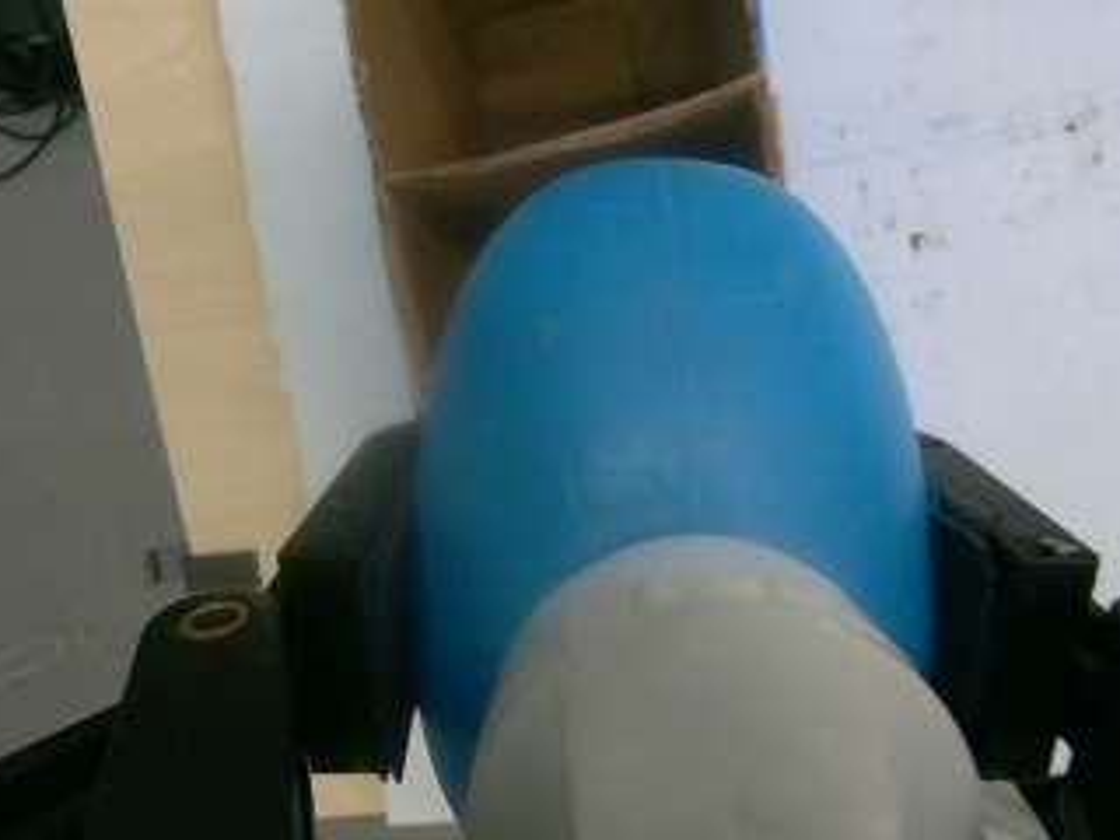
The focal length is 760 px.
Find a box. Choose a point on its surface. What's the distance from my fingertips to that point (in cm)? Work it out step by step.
Where the fingertips would meet: at (639, 471), depth ≈ 11.4 cm
Box: at (516, 89), depth ≈ 34.6 cm
Forward = object depth − fingertip depth = 34.6 − 11.4 = 23.2 cm
Right of the fingertips ≈ -3.6 cm
Down from the fingertips ≈ -15.9 cm
Total distance = √(forward² + right² + down²) = √(23.2² + (-3.6)² + (-15.9)²) = 28.4 cm
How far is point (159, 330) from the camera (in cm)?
40.4
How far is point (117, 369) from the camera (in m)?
1.108
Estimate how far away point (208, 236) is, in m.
0.393
